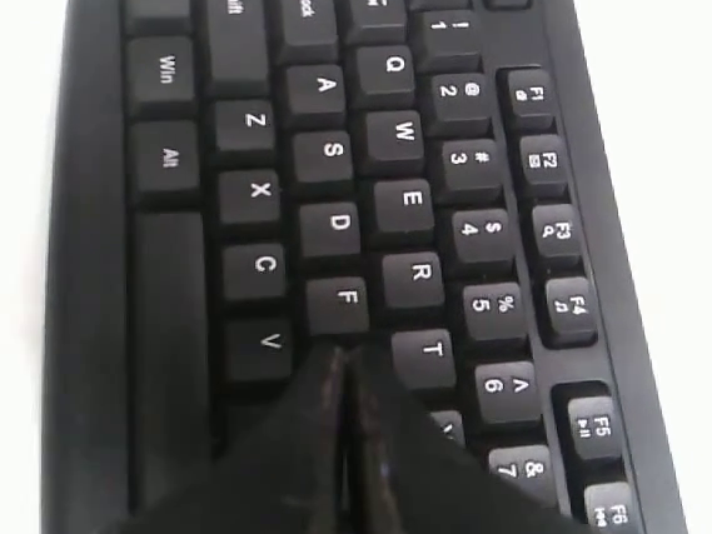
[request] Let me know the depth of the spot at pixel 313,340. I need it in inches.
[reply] ~5.7 in.
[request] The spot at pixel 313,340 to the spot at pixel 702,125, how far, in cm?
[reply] ~13.7 cm.
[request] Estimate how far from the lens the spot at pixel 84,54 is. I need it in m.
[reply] ~0.157 m.
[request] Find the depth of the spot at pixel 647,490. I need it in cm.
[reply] ~14.8 cm.
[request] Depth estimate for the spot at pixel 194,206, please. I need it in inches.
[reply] ~5.9 in.
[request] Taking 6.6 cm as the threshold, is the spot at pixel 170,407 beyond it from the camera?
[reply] Yes.
